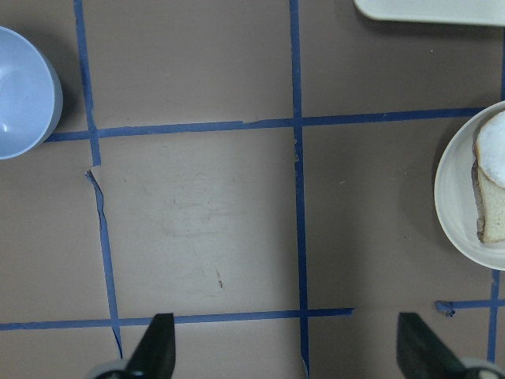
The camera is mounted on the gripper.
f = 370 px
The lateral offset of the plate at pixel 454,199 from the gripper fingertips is 0.222 m to the right.
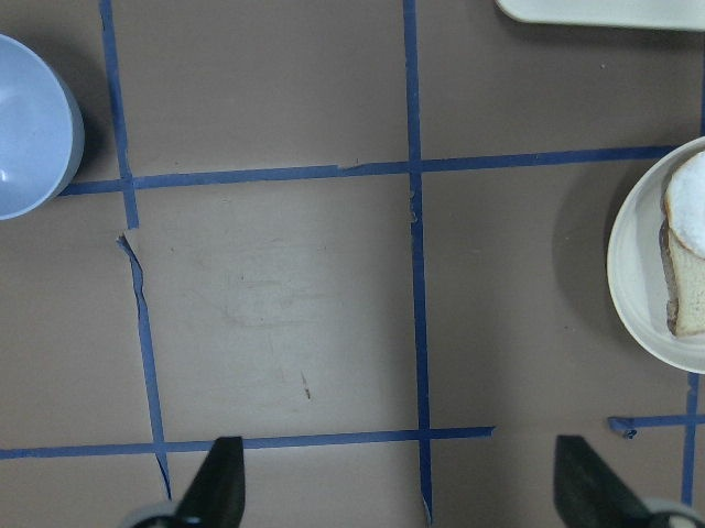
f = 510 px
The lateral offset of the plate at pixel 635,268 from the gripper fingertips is 0.221 m to the right.
